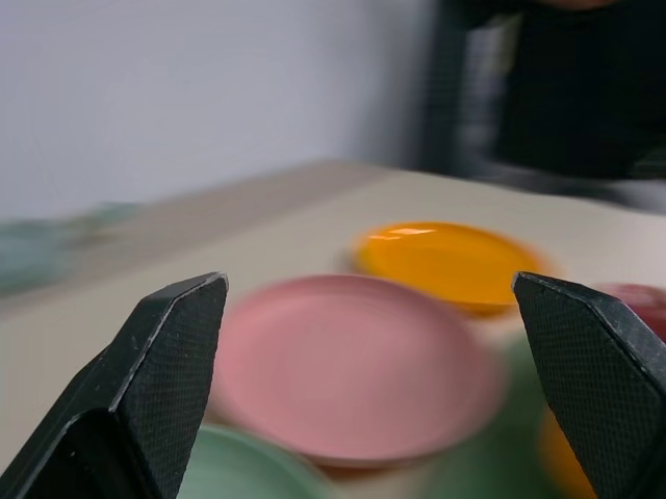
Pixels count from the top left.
Let me know the depth of the spot at 609,422.
Answer:
0.067 m
Check whether the distance from the camera to the spot at 563,304 exceeds 0.2 m. Reply YES or NO.
Answer:
NO
Distance from camera to the spot at 536,312: does it exceed 0.046 m? Reply YES or NO.
Answer:
YES
Can you tell if the spot at 536,333 is closer to the camera than the spot at 280,298? Reply YES or NO.
Answer:
YES
How far is the spot at 640,123 from me, looking through this camera?
Answer:
0.824 m
Tell me the distance between the camera and the spot at 386,350.
Answer:
0.306 m
How far is it from the spot at 609,422 over to the spot at 640,123?
Answer:
0.997 m
